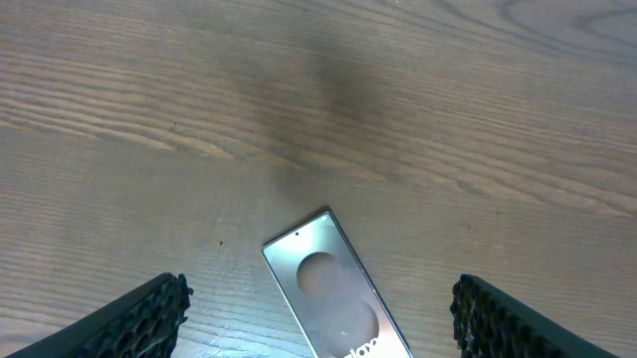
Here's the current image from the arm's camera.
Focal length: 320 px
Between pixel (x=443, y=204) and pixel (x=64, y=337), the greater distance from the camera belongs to pixel (x=443, y=204).
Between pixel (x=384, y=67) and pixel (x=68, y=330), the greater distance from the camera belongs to pixel (x=384, y=67).
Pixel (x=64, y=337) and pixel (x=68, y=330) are 0.3 centimetres apart.
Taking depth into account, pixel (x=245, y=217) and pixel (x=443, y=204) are 20.8 centimetres apart.
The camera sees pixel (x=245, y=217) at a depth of 32.2 centimetres.
